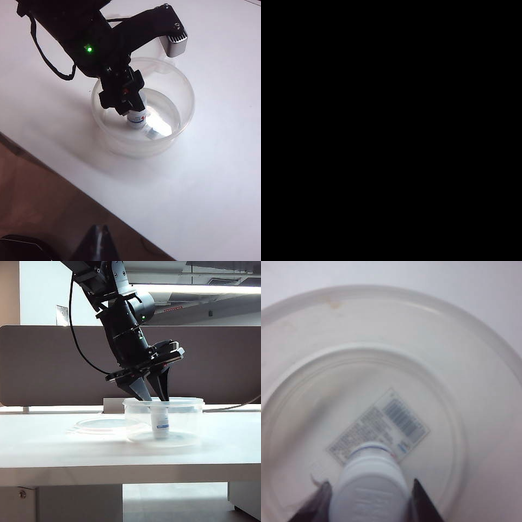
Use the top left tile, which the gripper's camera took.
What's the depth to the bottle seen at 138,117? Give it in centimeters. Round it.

41 centimeters

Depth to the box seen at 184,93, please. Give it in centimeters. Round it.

43 centimeters

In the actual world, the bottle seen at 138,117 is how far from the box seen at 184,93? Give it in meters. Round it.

0.09 meters

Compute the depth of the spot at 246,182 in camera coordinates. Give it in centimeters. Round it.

39 centimeters

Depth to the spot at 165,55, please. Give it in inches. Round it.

20 inches

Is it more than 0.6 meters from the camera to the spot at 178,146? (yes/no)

no

